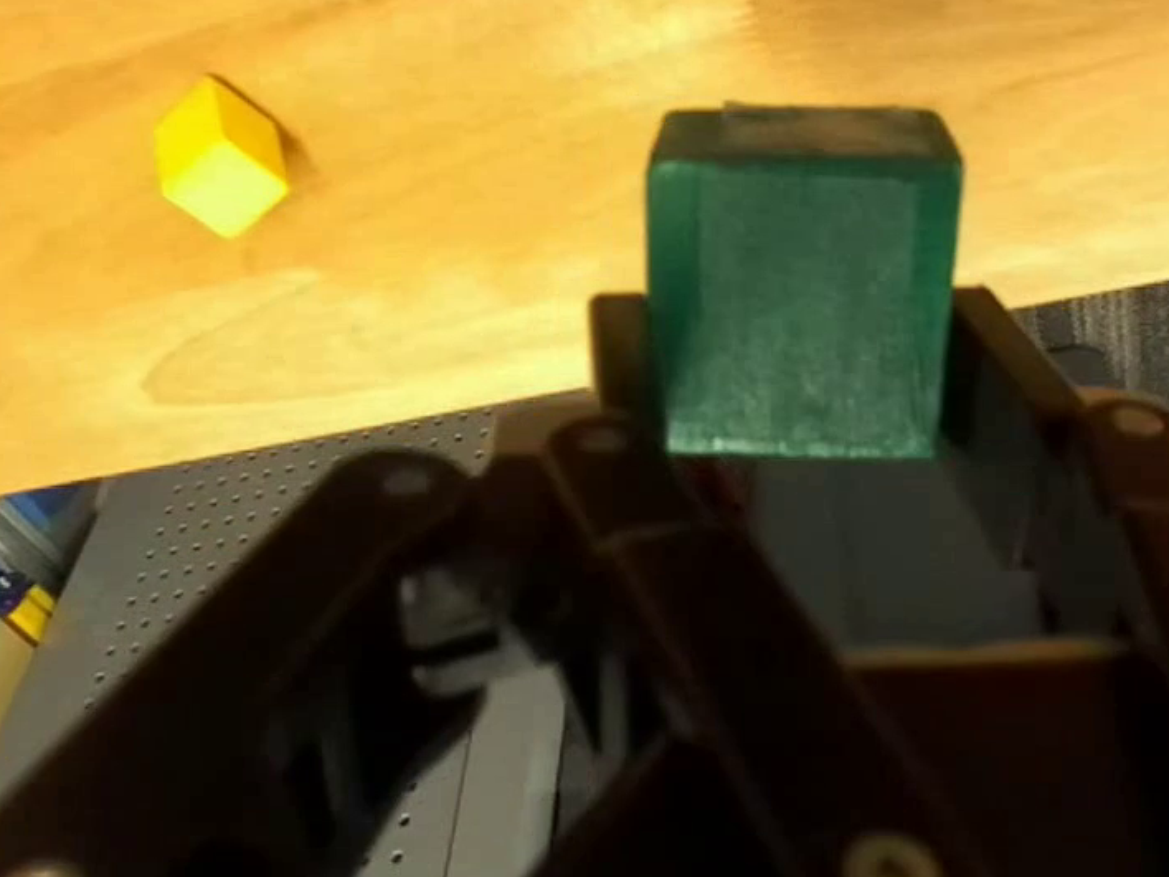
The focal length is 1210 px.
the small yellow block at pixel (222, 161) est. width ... 36 mm
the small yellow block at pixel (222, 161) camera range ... 300 mm
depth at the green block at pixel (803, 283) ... 144 mm
